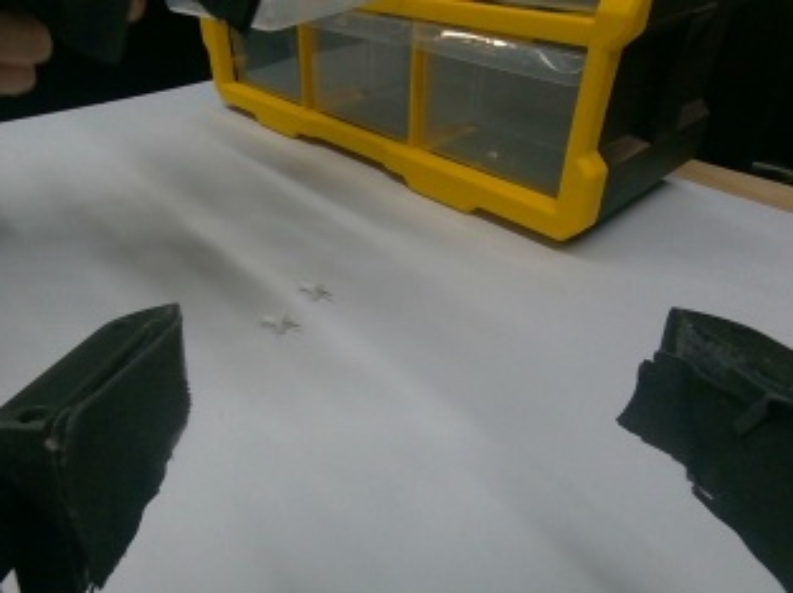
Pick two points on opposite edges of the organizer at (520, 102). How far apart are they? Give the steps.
Actual size ≈ 34.2 cm
Edges: (259, 120), (703, 120)
Apparent size = 703 - 259 = 444 px
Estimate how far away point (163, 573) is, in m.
0.173
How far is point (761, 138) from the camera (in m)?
1.480
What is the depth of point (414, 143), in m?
0.376
